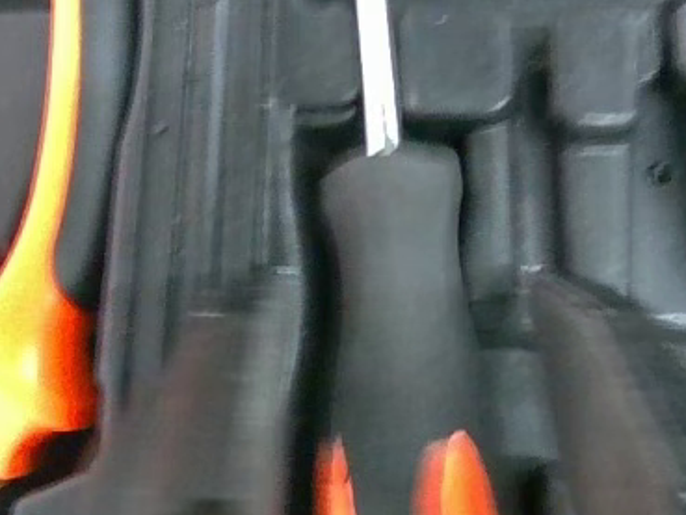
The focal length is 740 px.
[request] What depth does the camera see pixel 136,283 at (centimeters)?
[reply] By my estimate, pixel 136,283 is 10.5cm from the camera.
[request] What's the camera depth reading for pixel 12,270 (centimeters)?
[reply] The estimated depth of pixel 12,270 from the camera is 10.9cm.
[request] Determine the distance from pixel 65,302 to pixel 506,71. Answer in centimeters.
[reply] Straight-line distance, pixel 65,302 to pixel 506,71: 7.4cm.
